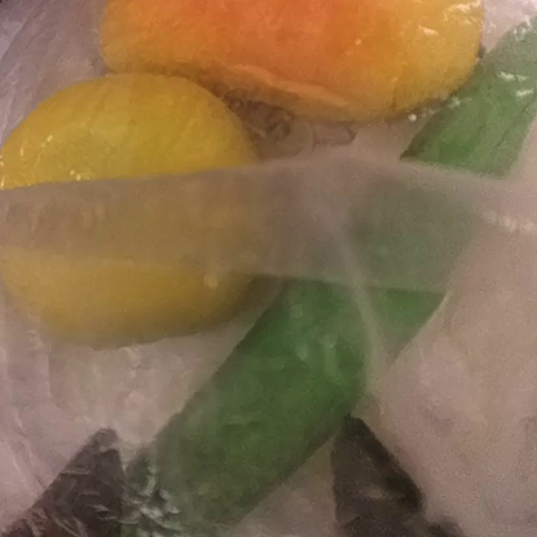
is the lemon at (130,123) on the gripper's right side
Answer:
no
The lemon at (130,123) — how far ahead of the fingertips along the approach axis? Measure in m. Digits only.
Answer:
0.040
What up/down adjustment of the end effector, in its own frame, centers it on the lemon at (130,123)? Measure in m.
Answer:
0.064 up
